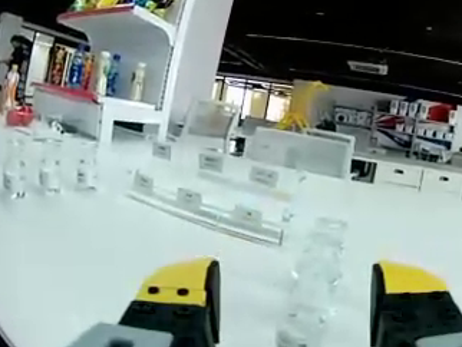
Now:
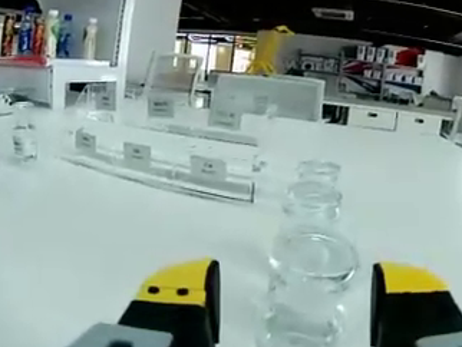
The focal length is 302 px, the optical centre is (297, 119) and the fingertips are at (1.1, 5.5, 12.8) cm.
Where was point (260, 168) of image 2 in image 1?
[289, 219]
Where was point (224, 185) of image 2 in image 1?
[259, 230]
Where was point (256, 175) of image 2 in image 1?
[285, 224]
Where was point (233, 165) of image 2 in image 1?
[267, 215]
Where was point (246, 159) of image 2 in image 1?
[278, 211]
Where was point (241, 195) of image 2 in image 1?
[272, 239]
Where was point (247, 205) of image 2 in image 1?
[276, 247]
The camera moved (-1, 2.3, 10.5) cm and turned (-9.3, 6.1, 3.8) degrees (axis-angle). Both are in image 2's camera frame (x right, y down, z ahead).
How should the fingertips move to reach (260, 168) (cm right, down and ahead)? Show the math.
Same point in image 1: (289, 219)
Lens distortion: small
Without the rotation = (289, 219) rotated by (9.3, -6.1, -3.8) degrees = (262, 169)
Shift in x = 262 − 260 = 2 px, too small to triangulate
Depth ≈ 38.6 cm
Right of the camera ≈ -4.9 cm
Down from the camera ≈ 6.4 cm
Offset = (right, down, depth) − fingertips = (-4.9, 6.4, 38.6) − (1.1, 5.5, 12.8) = (-6.0, 0.9, 25.8) cm
If I closed now, would that point be between the fingertips? no
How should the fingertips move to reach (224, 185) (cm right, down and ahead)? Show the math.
Same point in image 1: (259, 230)
Lens distortion: small
Without the rotation = (259, 230) rotated by (9.3, -6.1, -3.8) degrees = (234, 182)
Shift in x = 234 − 224 = 10 px
Pixels from centre = 234 − 297 = -63 px
Depth = (focal length × move right − pixels from centre × move ahead) ÷ shift = (302 × (-1) − (-63) × 10.5) ÷ 10 = (-302 − (-661.5)) ÷ 10 = 359.5 ÷ 10 = 36.0 cm
Right of the camera ≈ -9.1 cm
Down from the camera ≈ 8.2 cm
Offset = (right, down, depth) − fingertips = (-9.1, 8.2, 36.0) − (1.1, 5.5, 12.8) = (-10.2, 2.7, 23.2) cm
If I closed now, would that point be between the fingertips? no
